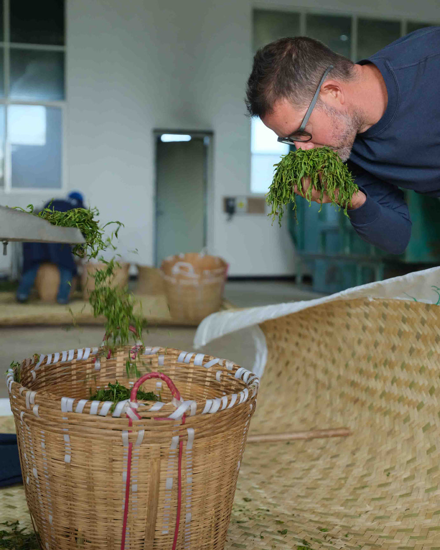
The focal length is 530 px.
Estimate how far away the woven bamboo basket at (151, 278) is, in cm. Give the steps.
Opposite edges: (150, 266), (150, 295)
Real size ≈ 28.4 cm
Size in pixels = 295 - 266 = 29 px
Distance from the camera = focal length × real size / size in pixels = 530 × 28.4 / 29 = 519.0 cm
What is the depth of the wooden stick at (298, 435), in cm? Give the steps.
Opposite edges: (246, 440), (350, 431)
Real size ≈ 33.3 cm
Size in pixels = √((350 - 246)² + (440 - 431)²) = 104 px
Distance from the camera = focal length × real size / size in pixels = 530 × 33.3 / 104 = 169.7 cm
